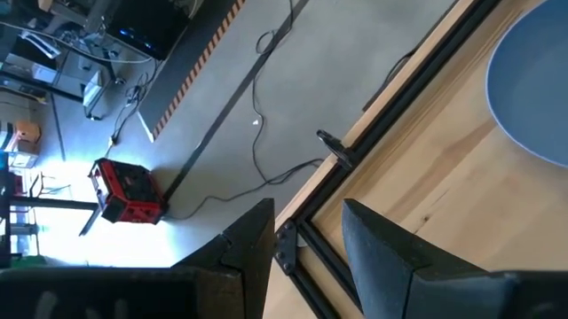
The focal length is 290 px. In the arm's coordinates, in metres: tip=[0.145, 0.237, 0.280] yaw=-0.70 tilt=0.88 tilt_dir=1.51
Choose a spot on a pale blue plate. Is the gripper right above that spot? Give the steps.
Pale blue plate: at (527, 72)
Going straight down, the gripper lands at: (443, 240)
Error right in the picture ≈ 0.114 m
Error up in the picture ≈ 0.174 m
Picture right, in the arm's axes = (cos(yaw), sin(yaw)) = (cos(-0.70), sin(-0.70)) = (0.765, -0.644)
Picture up, in the arm's axes = (-sin(yaw), cos(yaw)) = (0.644, 0.765)
Move = error right * picture right + error up * picture up = 0.114 * (0.765, -0.644) + 0.174 * (0.644, 0.765) = (0.199, 0.060) m
New position = tip + move = (0.145, 0.237) + (0.199, 0.060) = (0.344, 0.297) m
Distance to move = sqrt(0.199^2 + 0.060^2) = 0.208 m
Lined up (within 0.02 m)? 0.208 >= 0.02, so no
